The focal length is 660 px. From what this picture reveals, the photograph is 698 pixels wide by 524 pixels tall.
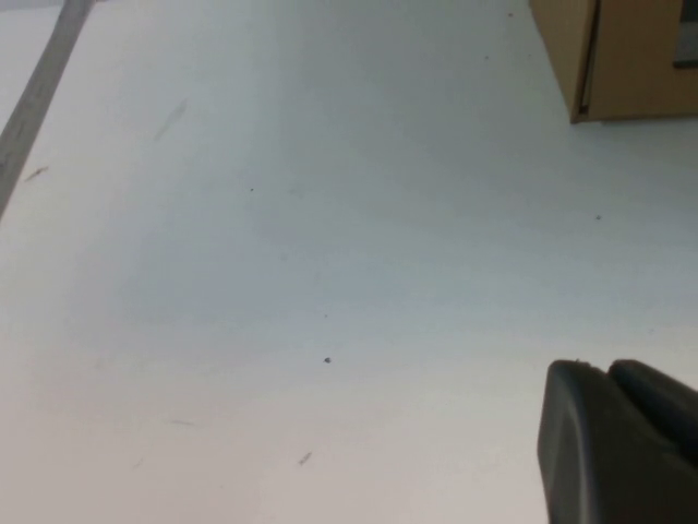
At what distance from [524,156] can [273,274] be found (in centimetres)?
17.5

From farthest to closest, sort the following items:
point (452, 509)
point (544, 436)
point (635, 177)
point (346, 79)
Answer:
1. point (346, 79)
2. point (635, 177)
3. point (452, 509)
4. point (544, 436)

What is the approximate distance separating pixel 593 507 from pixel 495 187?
326 millimetres

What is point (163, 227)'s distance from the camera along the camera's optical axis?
0.383 meters

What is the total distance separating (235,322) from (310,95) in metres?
0.238

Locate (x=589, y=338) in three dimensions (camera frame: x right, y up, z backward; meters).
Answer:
(0.108, -0.030, -0.292)

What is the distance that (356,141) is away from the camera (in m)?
0.439

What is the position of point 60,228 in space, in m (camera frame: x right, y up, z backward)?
(-0.166, 0.025, -0.392)

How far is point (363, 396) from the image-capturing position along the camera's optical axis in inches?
10.93

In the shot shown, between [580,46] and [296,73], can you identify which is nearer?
[580,46]

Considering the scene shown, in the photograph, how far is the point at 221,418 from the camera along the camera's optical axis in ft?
0.902

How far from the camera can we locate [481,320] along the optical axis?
1.002ft

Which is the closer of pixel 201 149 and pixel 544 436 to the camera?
pixel 544 436

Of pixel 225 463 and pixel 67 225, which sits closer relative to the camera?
pixel 225 463

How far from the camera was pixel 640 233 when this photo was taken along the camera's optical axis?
13.46 inches

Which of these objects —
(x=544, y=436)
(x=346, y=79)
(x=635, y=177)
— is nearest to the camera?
(x=544, y=436)

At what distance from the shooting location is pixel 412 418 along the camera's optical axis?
0.267 meters

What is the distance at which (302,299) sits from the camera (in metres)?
0.326

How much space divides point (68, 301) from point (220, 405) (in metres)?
0.115

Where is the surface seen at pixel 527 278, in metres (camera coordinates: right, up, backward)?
(0.090, -0.004, -0.324)

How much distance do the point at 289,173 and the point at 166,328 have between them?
141mm

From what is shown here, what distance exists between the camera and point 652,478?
79 mm

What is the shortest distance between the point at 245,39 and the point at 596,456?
565 mm
